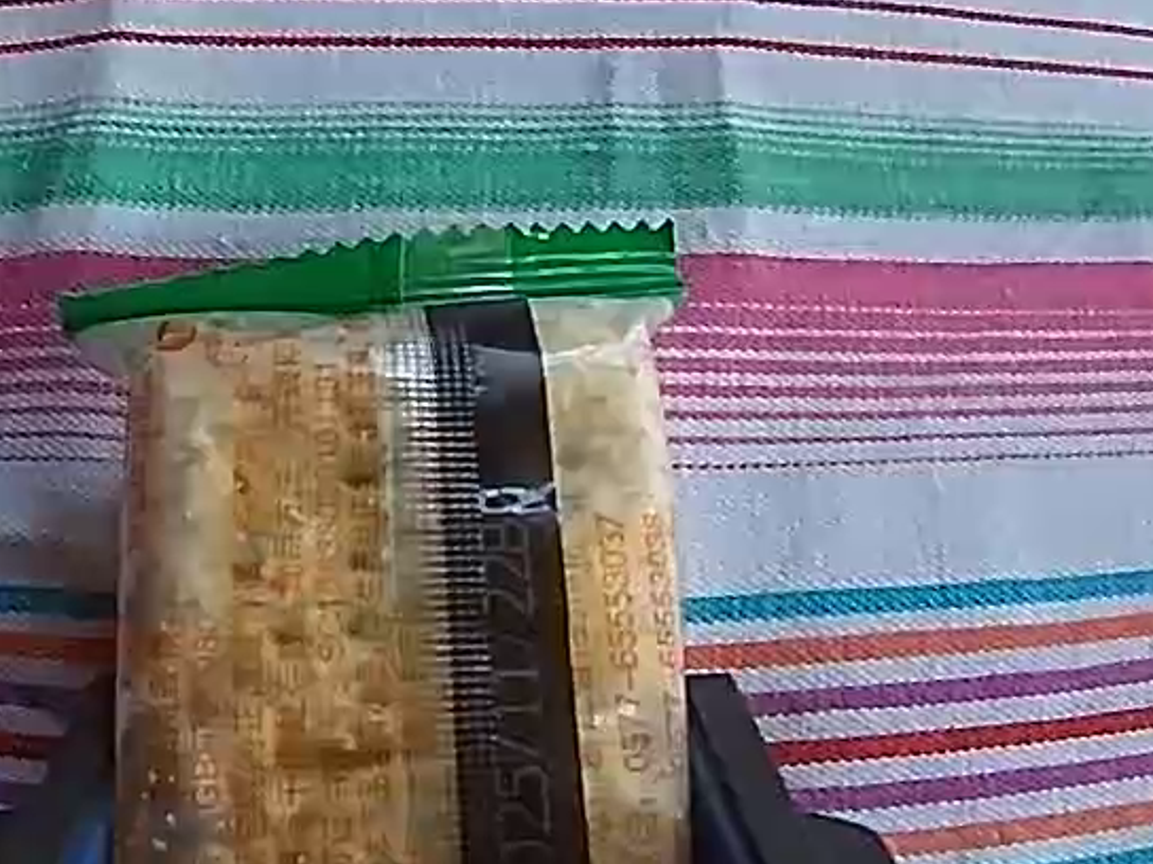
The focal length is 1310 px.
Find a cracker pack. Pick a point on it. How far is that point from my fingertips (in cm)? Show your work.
Where the fingertips would meet: at (418, 721), depth ≈ 12.9 cm
Cracker pack: at (393, 788), depth ≈ 9.8 cm
Forward = object depth - fingertip depth = 9.8 - 12.9 = -3.1 cm
Right of the fingertips ≈ -0.2 cm
Down from the fingertips ≈ -0.3 cm
Total distance = √(forward² + right² + down²) = √((-3.1)² + (-0.2)² + (-0.3)²) = 3.1 cm
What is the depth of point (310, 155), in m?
0.15
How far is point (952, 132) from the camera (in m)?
0.15
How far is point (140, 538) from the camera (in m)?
0.11
